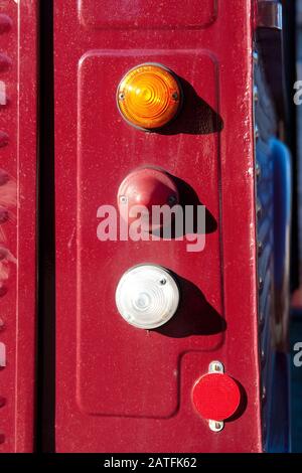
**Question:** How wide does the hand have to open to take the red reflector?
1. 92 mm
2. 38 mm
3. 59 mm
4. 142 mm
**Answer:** 3

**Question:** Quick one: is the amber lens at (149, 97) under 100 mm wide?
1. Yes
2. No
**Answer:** 1

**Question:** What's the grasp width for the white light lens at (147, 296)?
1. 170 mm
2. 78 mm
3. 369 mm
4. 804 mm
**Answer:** 2

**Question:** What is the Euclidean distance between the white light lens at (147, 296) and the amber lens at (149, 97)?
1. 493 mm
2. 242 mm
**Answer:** 2

